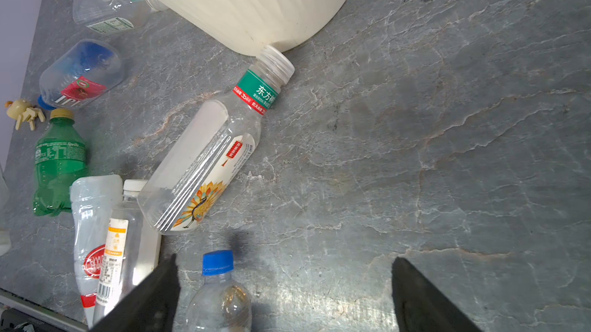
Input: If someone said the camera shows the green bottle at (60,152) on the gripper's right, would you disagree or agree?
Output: disagree
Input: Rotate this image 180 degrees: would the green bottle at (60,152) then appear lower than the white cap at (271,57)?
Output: no
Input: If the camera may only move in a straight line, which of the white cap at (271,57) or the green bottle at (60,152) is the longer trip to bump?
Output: the green bottle
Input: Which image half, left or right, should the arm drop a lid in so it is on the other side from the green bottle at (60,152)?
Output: right
